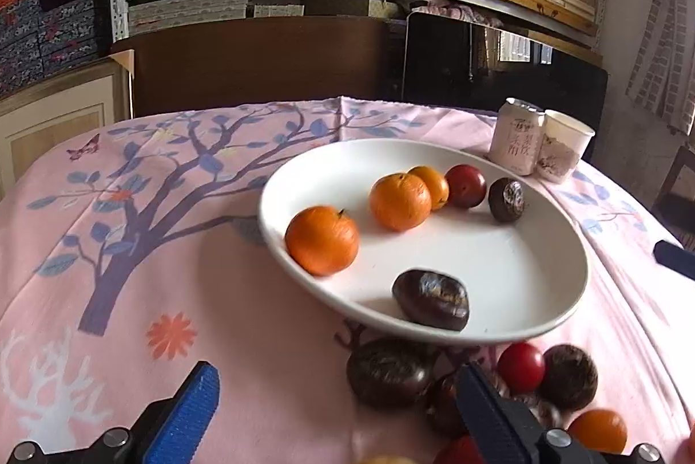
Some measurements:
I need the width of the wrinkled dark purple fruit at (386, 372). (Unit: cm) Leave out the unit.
4.0

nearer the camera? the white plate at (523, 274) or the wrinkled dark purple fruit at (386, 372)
wrinkled dark purple fruit

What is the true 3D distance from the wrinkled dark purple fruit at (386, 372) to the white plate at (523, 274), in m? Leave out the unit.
0.154

